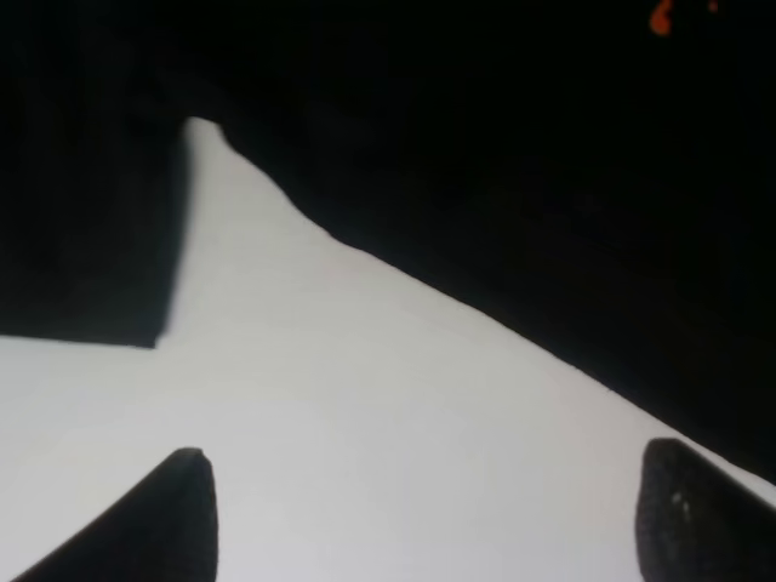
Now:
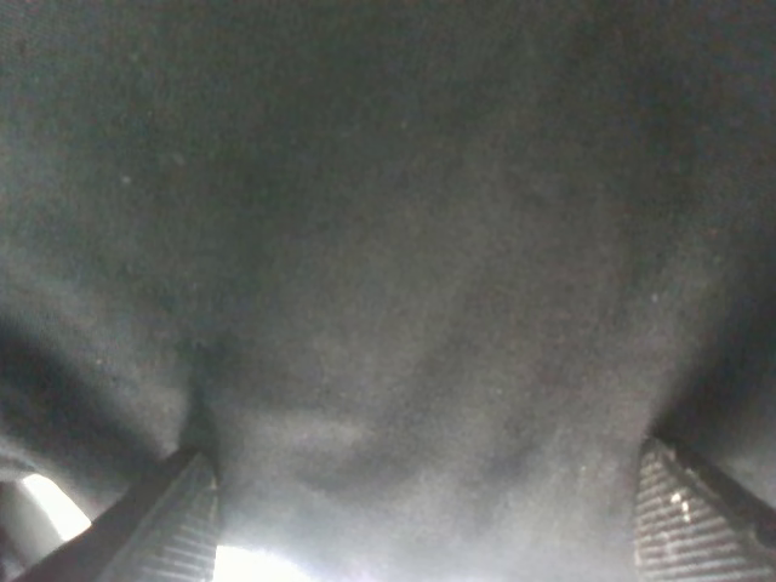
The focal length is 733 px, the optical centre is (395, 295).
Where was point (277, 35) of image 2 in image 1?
out of view
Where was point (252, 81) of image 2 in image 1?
out of view
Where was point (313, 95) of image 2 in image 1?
out of view
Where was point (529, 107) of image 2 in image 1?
out of view
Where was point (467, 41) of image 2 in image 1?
out of view
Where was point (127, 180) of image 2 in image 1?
out of view
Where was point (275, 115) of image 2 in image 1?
out of view
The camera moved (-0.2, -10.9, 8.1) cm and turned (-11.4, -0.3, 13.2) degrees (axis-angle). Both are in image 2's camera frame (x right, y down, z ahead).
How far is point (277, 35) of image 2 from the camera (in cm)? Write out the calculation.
Same point in image 1: out of view, so can't triangulate
Estimated depth ≈ 10.4 cm
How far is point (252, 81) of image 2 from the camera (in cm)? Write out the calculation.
Same point in image 1: out of view, so can't triangulate
Estimated depth ≈ 10.6 cm
